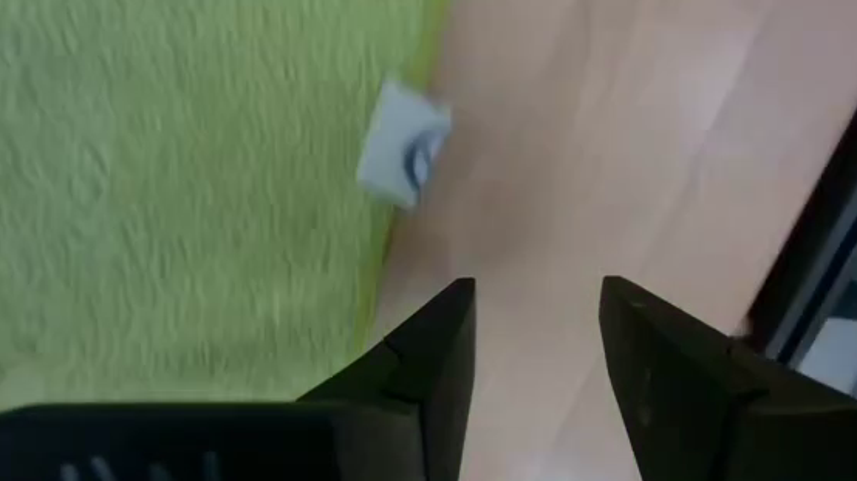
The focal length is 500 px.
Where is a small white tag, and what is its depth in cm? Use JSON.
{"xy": [404, 164], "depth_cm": 10.6}
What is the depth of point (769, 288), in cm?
15.8
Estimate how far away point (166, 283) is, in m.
0.099
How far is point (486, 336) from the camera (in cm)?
12.6
